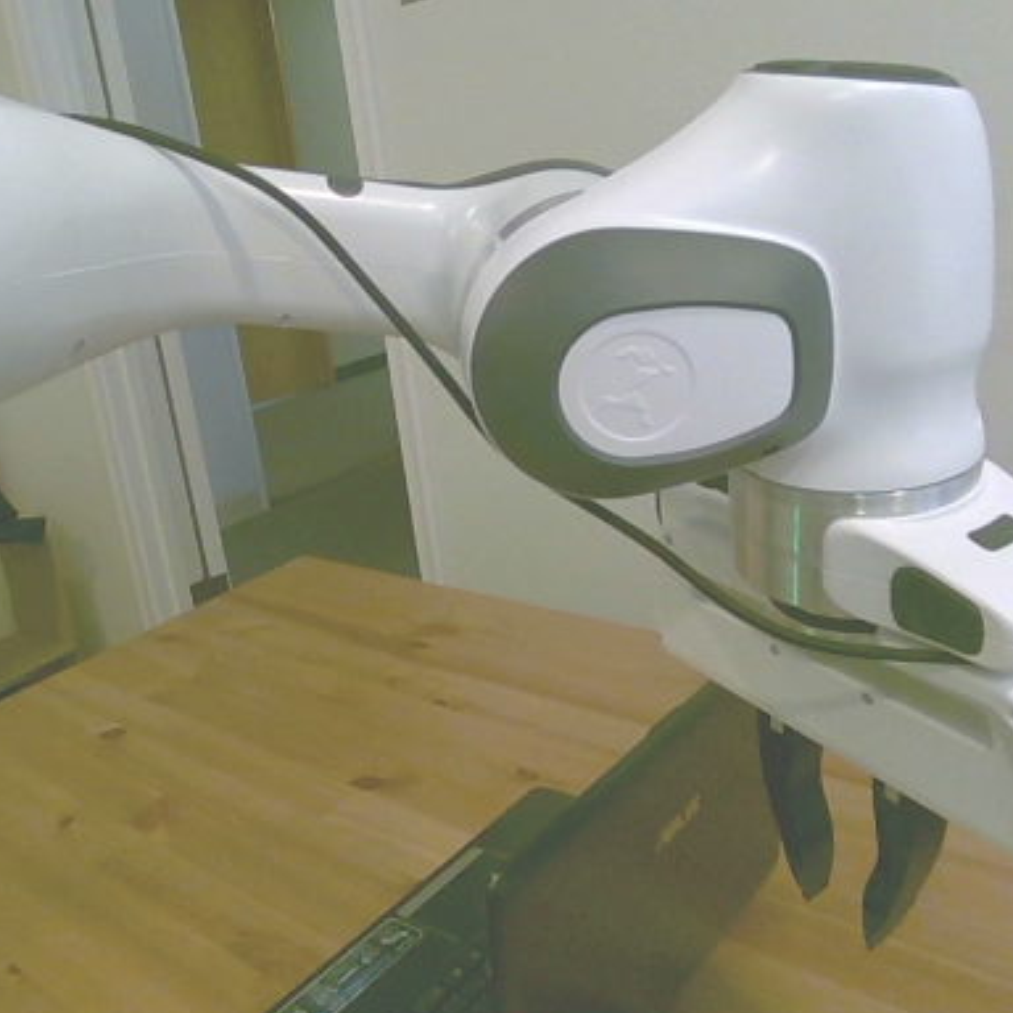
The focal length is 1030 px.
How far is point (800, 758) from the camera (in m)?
0.43
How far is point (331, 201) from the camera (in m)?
0.40
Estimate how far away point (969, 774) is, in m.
0.35
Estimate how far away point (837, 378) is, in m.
0.32
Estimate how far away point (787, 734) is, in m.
0.43
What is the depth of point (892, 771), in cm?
37.5
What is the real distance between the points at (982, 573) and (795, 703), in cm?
11.7
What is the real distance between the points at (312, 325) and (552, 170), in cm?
11.4
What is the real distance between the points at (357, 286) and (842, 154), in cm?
18.8
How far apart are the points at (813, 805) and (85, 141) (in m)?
0.39
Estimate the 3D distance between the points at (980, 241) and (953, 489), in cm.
7.9
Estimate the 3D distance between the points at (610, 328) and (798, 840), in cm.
27.3
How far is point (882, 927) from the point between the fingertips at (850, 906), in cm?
3.0
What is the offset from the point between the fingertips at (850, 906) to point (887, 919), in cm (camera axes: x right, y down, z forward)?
0.2, -1.0, -3.4
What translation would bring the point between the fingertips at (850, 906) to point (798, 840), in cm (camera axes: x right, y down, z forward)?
-2.3, -2.8, 0.0
